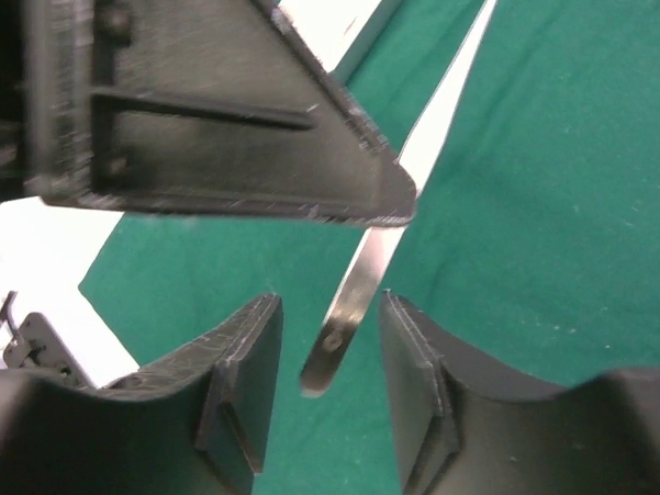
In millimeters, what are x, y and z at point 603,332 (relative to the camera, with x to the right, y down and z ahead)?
(178, 55, 278)

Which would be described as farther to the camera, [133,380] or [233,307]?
[233,307]

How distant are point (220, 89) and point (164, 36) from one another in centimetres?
1.5

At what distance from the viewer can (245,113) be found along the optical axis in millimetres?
96

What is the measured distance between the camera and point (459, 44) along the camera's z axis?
348 mm

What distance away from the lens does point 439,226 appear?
1.083ft

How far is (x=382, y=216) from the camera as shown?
0.368 feet

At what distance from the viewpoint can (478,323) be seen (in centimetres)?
30.8

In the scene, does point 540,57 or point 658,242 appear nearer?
point 658,242

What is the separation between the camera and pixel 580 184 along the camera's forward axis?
299 millimetres

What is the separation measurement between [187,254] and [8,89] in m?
0.337

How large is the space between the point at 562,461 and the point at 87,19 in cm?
9.9

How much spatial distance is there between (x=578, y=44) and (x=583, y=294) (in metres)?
0.184

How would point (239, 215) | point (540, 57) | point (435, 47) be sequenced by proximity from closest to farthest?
point (239, 215) < point (540, 57) < point (435, 47)

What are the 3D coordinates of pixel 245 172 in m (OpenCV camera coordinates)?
(-0.020, -0.017, 0.101)

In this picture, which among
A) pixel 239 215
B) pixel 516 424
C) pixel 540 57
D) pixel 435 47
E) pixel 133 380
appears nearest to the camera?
pixel 516 424

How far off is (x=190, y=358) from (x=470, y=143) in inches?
11.76

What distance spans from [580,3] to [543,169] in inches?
5.16

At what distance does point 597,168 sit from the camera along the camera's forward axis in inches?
11.68

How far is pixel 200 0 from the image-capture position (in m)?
0.092

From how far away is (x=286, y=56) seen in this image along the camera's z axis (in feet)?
0.324

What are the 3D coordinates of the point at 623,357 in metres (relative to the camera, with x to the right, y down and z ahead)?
(0.186, 0.070, 0.272)

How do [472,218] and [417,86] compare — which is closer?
[472,218]
